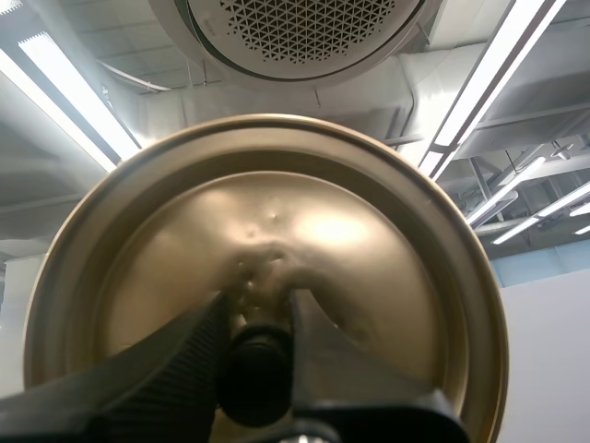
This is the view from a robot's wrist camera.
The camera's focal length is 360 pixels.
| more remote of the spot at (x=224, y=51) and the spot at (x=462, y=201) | The spot at (x=462, y=201) |
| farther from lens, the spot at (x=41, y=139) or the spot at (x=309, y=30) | The spot at (x=41, y=139) |
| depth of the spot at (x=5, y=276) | 4.42 m |
